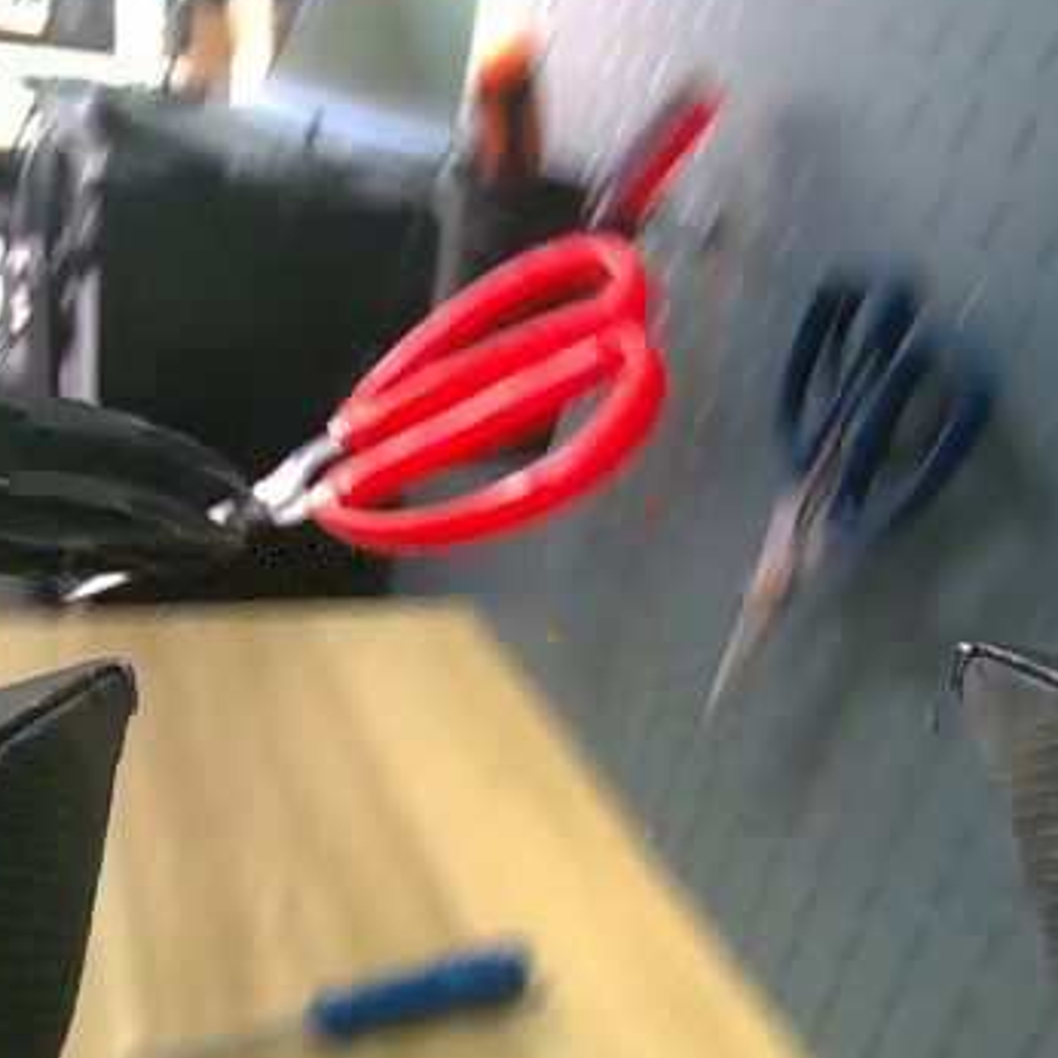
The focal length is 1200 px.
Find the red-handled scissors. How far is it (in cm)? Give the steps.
Pixel: (481, 377)
Edges: (367, 545), (644, 268)
Apparent size = √((644 - 367)² + (545 - 268)²) = 392 px
Actual size ≈ 8.5 cm
Distance = focal length × actual size / apparent size = 1200 × 8.5 / 392 = 26.0 cm
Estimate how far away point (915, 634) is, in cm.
37.1
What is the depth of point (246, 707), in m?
0.61
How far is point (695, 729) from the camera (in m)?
0.50
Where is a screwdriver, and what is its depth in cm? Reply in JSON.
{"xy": [481, 976], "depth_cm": 45.4}
